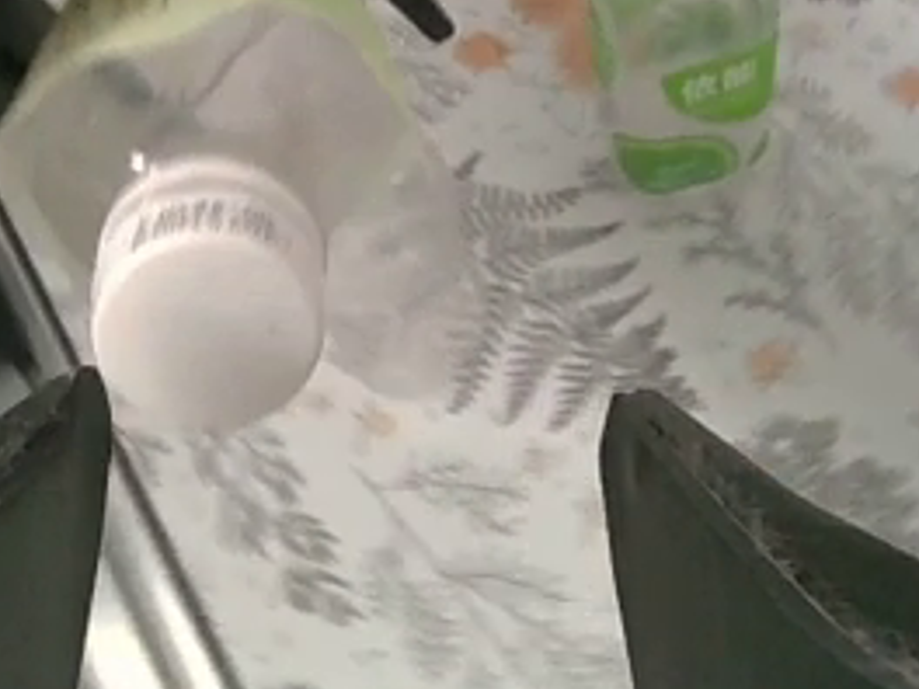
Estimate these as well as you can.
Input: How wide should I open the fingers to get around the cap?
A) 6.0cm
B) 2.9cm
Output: B)
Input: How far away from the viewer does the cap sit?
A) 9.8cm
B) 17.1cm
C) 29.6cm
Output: B)
